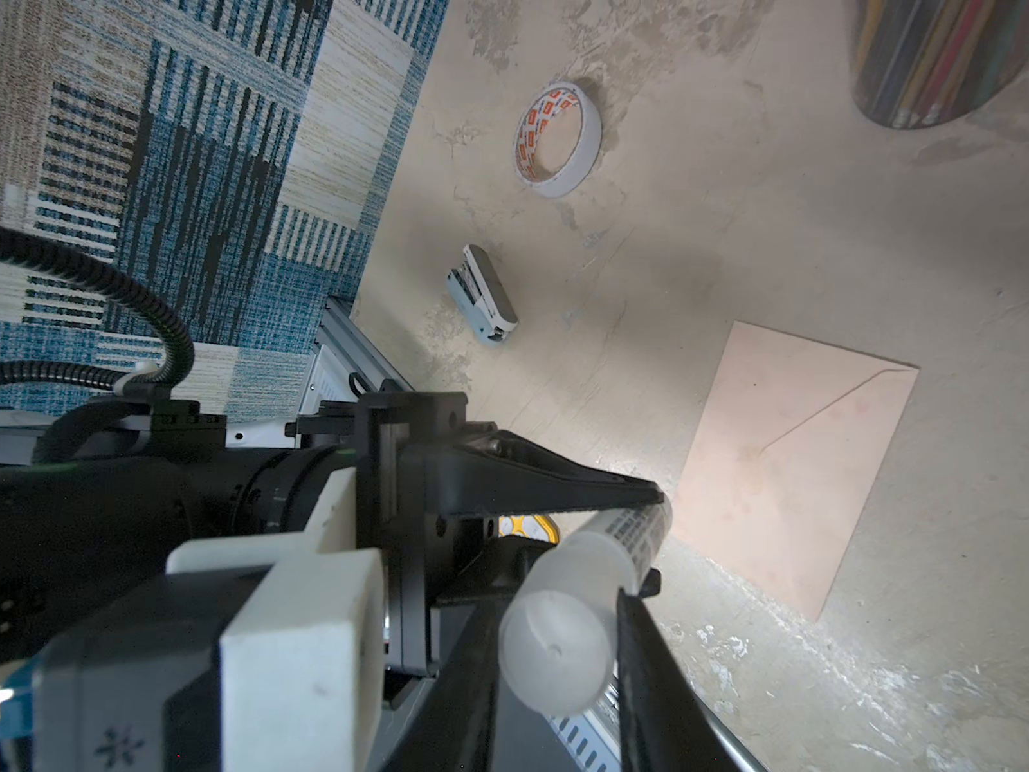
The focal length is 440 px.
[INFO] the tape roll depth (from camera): 41.1 centimetres.
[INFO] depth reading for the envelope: 29.0 centimetres.
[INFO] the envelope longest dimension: 16.1 centimetres.
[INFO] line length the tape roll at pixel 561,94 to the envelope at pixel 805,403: 33.5 centimetres.
